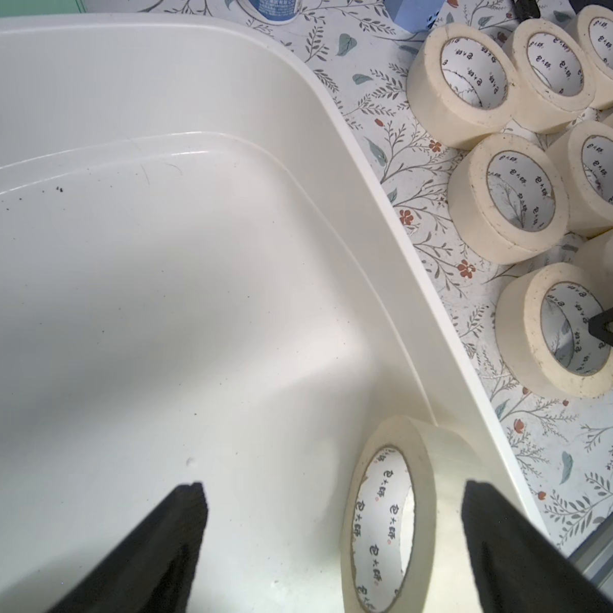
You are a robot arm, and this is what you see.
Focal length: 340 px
Please say whether the on-edge roll seen at 434,477 lies to the right of the robot's hand. Answer yes or no.
Yes.
How far do I shift left or right to line up with the pinched roll seen at 521,324?
170 mm to the right.
